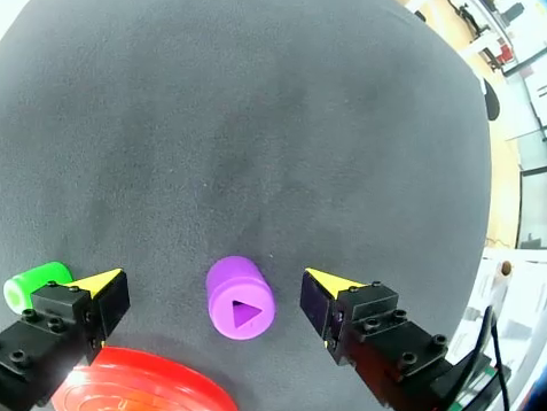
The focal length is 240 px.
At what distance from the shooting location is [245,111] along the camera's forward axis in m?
0.153

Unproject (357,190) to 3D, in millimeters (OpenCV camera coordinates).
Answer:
(61, -10, 169)

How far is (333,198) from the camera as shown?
0.164m

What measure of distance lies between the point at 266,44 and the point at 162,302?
0.663 ft

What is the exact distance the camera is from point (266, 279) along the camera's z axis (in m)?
0.153

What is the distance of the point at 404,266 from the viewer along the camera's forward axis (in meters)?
0.179

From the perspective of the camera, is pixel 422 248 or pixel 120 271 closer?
pixel 120 271

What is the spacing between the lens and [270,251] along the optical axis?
15.4cm

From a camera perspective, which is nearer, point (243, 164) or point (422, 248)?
point (243, 164)

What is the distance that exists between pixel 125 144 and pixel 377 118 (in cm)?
19.1

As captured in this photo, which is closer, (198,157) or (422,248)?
(198,157)

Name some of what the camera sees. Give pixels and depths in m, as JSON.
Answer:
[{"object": "small purple plastic cylinder", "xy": [240, 295], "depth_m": 0.100}, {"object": "black table", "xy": [216, 93], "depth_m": 0.149}]

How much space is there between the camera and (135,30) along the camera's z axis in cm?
13.4

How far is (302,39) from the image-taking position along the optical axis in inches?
6.48

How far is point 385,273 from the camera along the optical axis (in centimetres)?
17.4

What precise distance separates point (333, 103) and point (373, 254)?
115 millimetres

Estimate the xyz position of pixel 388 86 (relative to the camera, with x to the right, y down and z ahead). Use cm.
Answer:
(10.8, -10.1, 18.2)

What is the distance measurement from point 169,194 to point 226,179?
3.7cm
